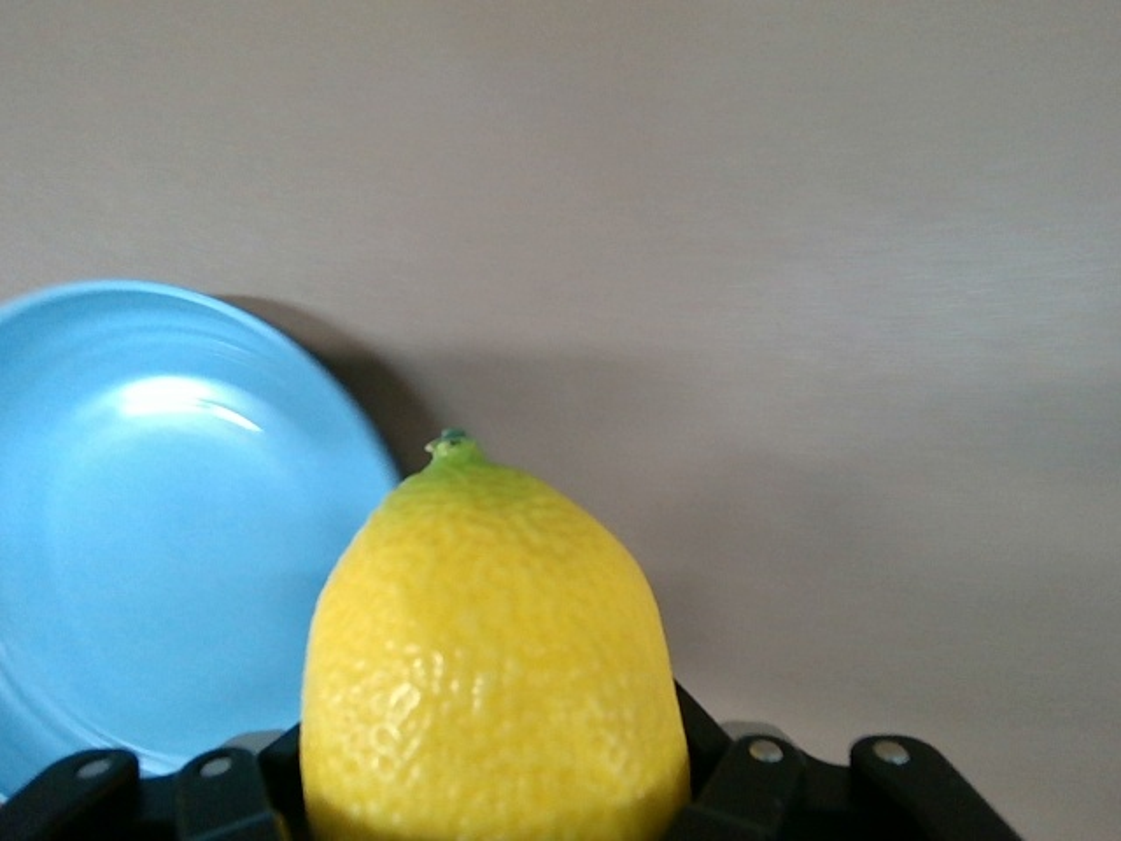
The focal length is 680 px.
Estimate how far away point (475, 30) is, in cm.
21.4
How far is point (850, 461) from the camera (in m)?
0.213
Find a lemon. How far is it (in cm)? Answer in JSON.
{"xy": [487, 678], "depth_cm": 9.0}
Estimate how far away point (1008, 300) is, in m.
0.202
